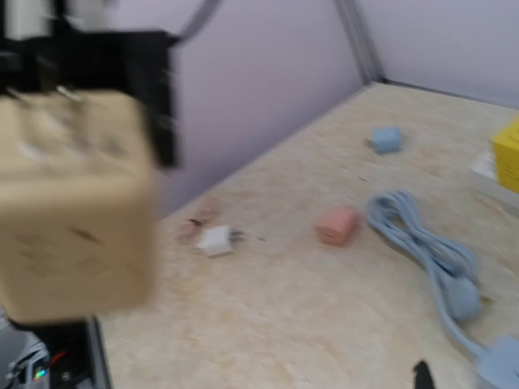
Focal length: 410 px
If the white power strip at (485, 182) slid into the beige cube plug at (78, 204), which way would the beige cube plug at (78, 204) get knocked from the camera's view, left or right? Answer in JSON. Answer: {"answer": "left"}
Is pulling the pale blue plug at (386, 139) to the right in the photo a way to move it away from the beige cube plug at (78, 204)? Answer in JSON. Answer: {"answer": "yes"}
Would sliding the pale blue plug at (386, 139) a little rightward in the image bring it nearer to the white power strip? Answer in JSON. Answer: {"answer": "yes"}
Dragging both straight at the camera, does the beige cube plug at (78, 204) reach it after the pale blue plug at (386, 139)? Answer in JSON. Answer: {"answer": "no"}
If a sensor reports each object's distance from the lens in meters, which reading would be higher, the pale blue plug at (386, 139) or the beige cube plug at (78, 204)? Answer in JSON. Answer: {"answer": "the pale blue plug"}
